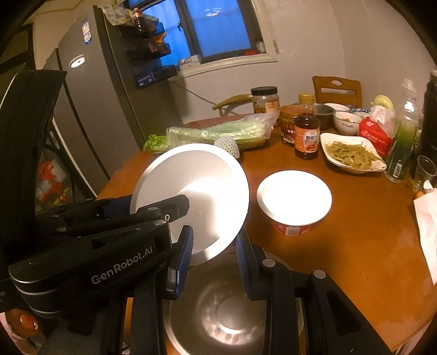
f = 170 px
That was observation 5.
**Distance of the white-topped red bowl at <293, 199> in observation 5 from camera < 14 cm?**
no

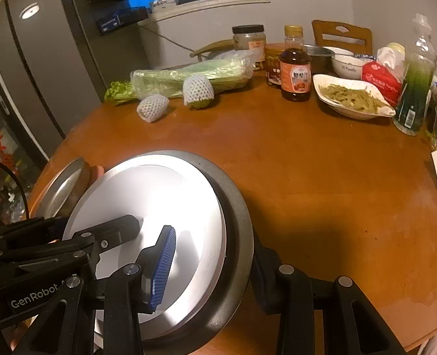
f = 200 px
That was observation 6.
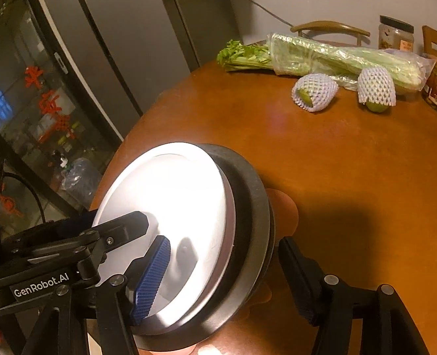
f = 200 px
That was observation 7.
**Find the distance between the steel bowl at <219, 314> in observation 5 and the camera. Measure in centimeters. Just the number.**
16.2

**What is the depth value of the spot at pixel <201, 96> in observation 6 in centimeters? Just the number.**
35.0

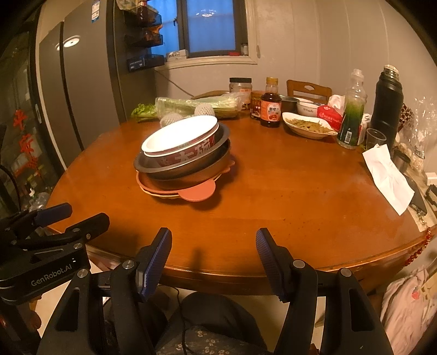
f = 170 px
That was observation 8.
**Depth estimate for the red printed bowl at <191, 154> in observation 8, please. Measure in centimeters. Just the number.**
18.5

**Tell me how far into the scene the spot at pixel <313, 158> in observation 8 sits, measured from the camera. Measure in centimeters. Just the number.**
31.4

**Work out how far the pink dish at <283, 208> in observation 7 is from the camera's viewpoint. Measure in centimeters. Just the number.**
17.9

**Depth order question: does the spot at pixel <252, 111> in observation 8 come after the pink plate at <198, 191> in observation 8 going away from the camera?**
yes

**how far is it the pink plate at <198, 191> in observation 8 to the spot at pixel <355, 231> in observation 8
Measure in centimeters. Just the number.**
22.4

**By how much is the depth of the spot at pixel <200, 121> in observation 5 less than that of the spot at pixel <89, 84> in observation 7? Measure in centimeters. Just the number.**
35.7

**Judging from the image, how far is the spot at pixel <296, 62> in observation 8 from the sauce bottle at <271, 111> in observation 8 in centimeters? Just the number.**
122.3

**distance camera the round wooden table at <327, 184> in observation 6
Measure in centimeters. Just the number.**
21.5

